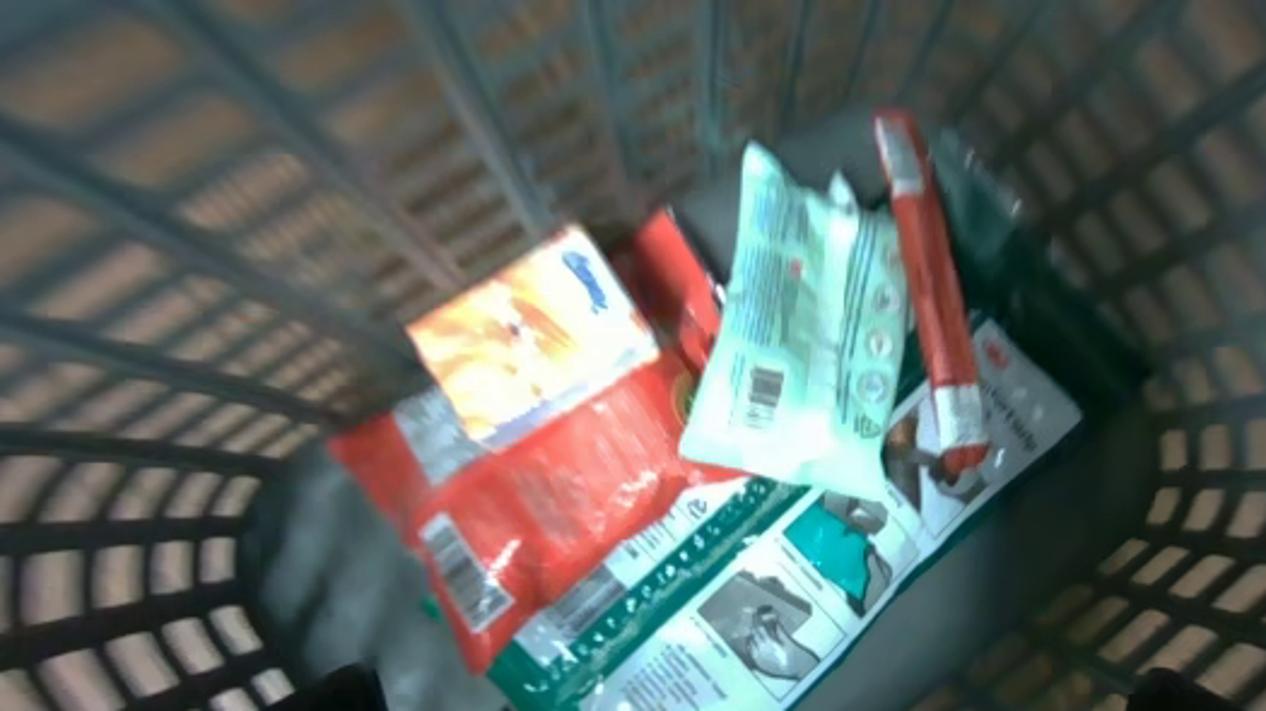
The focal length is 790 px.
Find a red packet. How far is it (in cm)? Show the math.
Position in the image: (900, 145)
Opposite edges: (897, 113), (970, 467)
Span in the image = sqrt((970 - 897)**2 + (467 - 113)**2) = 361 px
Real span ~ 15.6 cm
Depth = focal length * real span / span in the image = 790 * 15.6 / 361 = 34.1 cm
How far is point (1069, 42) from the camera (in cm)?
27.1
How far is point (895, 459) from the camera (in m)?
0.328
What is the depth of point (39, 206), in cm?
14.2
